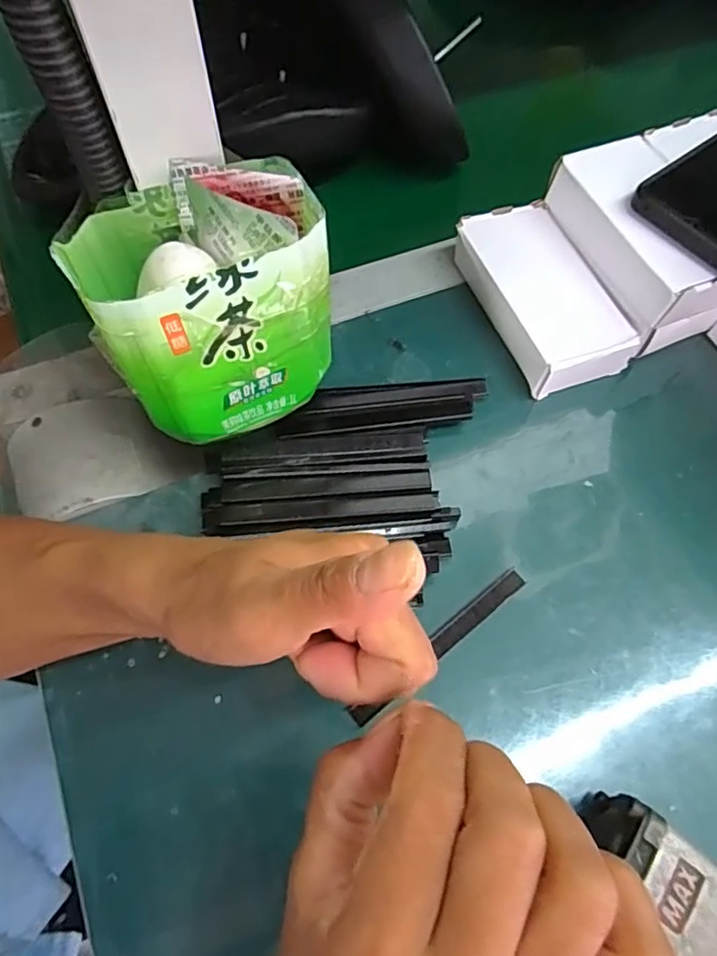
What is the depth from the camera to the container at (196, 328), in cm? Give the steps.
Opposite edges: (152, 187), (271, 424)
Real span across the line of sight ≈ 12.2 cm
Apparent span = √((271 - 152)² + (424 - 187)²) = 265 px
Focal length ≈ 600 px
Distance from the camera = focal length × real span / apparent span = 600 × 12.2 / 265 = 27.6 cm
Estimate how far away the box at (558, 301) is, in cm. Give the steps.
Opposite edges: (496, 210), (595, 379)
Real span across the line of sight ≈ 12.5 cm
Apparent span = √((595 - 496)² + (379 - 210)²) = 196 px
Distance from the camera = focal length × real span / apparent span = 600 × 12.5 / 196 = 38.3 cm
